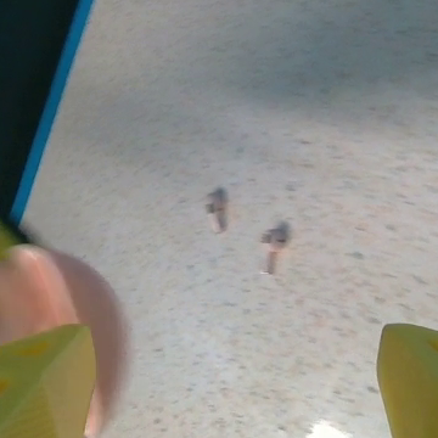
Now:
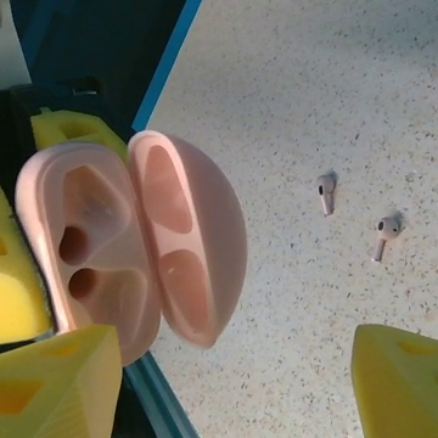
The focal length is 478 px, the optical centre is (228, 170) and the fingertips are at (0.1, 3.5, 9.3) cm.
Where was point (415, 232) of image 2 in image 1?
[300, 241]
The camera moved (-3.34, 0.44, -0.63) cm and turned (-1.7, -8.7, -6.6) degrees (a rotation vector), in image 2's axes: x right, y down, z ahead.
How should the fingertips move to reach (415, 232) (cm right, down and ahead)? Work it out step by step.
In image 1: (300, 241)
Lens distortion: small
Corrected for the turn = (300, 241) rotated by (1.7, 8.7, 6.6) degrees = (368, 241)
Disparity in x = 368 - 415 = -47 px
Pixels from centre = 368 - 228 = 140 px
Depth = (focal length * move right - pixels from centre * move ahead) / disparity = (478 * (-3.34) - 140 * (-0.63)) / (-47) = (-1596.52 - (-88.2)) / (-47) = -1508.32 / (-47) = 32.1 cm
Right of the camera = (x - centre x) * depth / focal length = (415 - 228) * 32.1 / 478 = 12.6 cm
Down from the camera = (y - centre y) * depth / focal length = (232 - 170) * 32.1 / 478 = 4.2 cm
Offset = (right, down, depth) - fingertips = (12.6, 4.2, 32.1) - (0.1, 3.5, 9.3) = (12.5, 0.7, 22.8) cm
Between the fingers? no
